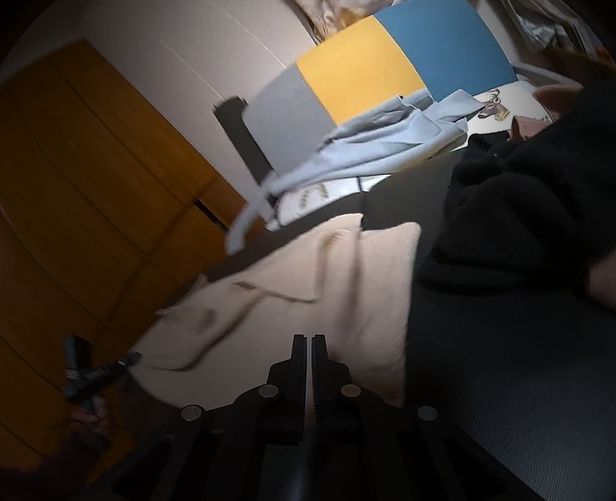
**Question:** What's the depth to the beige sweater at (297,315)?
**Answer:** 0.254m

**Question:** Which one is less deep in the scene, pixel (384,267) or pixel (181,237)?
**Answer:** pixel (384,267)

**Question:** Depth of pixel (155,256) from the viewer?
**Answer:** 1.071m

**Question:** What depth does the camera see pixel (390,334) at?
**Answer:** 0.187m

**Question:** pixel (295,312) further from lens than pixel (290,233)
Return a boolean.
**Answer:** false

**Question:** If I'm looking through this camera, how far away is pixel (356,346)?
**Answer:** 0.192m

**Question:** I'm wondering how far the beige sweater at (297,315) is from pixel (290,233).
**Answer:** 0.261m

